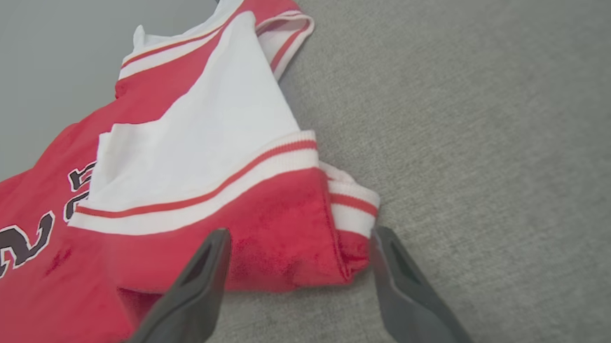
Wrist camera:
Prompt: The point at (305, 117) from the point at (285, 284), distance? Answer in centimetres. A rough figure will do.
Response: 8 centimetres

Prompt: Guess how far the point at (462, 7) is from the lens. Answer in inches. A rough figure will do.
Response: 6 inches

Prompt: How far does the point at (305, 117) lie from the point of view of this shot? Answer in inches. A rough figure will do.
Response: 6 inches

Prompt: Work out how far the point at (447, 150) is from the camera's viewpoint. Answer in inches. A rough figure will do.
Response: 5 inches

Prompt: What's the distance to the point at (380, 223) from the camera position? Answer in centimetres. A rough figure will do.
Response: 11 centimetres

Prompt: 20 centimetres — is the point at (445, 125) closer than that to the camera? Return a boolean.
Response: true

